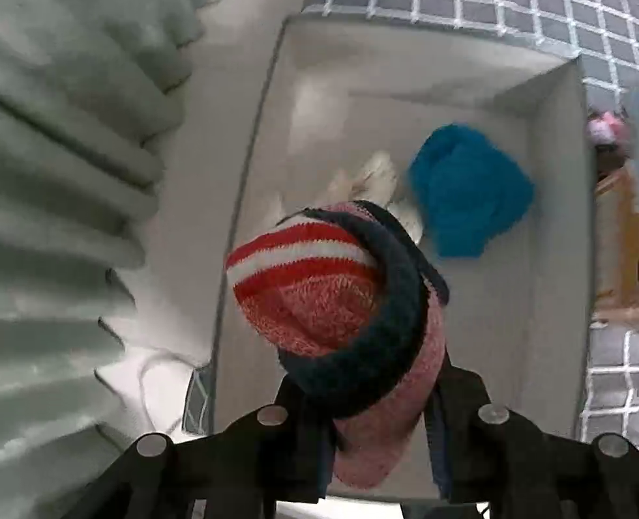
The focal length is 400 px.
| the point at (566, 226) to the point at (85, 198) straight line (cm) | 82 |
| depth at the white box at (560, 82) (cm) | 23 |
